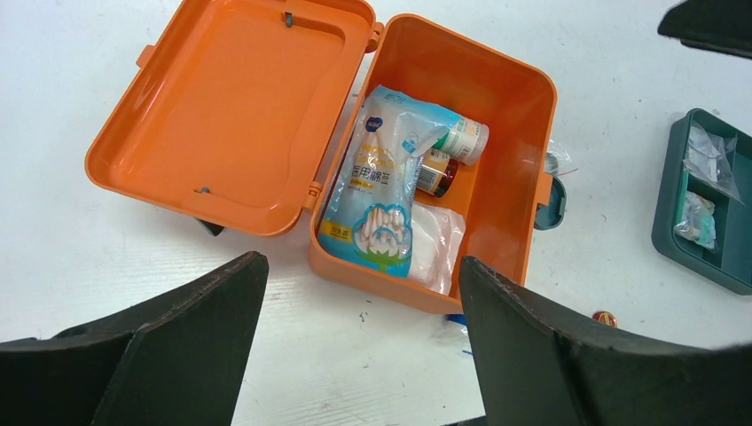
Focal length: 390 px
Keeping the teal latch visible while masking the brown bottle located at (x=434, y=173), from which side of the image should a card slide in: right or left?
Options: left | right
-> left
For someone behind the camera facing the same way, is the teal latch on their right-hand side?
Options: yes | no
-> yes
